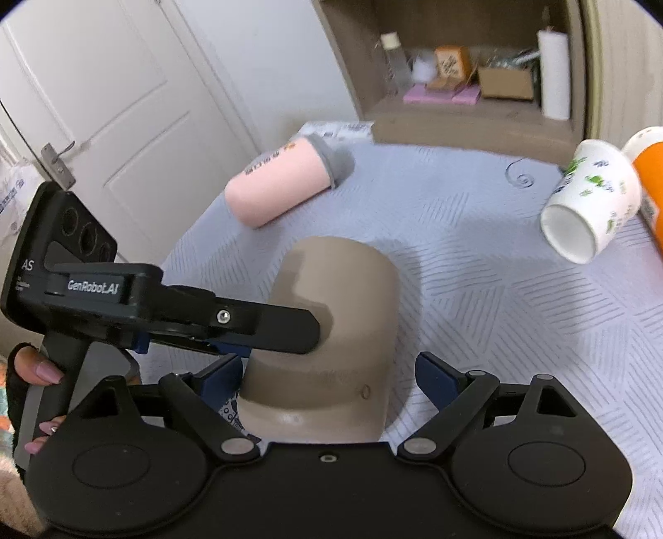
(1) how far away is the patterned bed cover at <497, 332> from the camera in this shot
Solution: Roughly 16.7 cm.
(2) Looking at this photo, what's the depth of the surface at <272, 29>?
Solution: 81.9 cm from the camera.
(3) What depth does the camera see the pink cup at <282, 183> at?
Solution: About 28.1 cm from the camera.
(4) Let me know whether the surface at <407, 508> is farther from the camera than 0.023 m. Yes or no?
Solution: Yes
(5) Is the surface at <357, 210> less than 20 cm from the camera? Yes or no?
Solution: No
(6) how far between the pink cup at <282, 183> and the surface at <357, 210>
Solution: 7.7 cm or so.
